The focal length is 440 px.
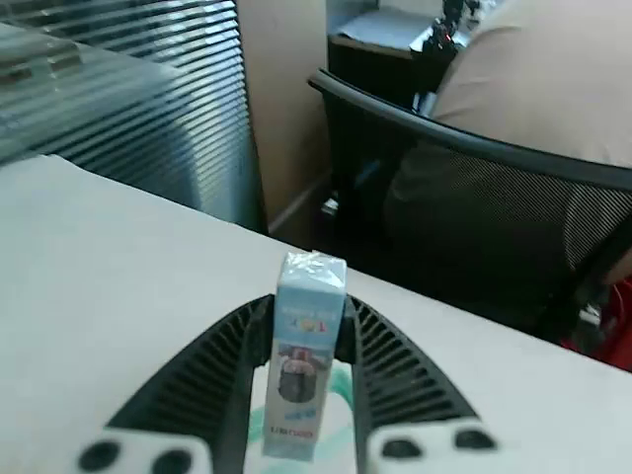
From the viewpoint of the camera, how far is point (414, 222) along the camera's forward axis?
780 millimetres

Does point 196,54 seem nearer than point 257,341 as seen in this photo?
No

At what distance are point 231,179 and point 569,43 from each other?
0.864 meters

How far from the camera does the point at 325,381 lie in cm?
13.5

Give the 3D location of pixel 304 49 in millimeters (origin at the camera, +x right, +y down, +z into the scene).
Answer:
(-62, -546, 1301)

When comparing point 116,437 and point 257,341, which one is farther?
point 257,341

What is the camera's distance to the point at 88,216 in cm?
61.8

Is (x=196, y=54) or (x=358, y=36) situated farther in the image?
(x=358, y=36)

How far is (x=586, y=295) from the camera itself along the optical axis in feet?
2.324

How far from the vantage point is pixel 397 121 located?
1.754 feet

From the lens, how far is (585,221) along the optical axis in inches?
23.86

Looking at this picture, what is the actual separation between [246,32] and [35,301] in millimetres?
821

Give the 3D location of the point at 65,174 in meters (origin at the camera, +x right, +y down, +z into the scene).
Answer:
(-0.403, -0.098, 0.692)

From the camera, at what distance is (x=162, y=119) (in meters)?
0.991

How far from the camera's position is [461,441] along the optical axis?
0.255 feet

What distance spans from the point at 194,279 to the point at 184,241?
0.076m

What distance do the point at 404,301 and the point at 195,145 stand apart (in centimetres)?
75.2

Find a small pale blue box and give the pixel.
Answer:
[299, 375]
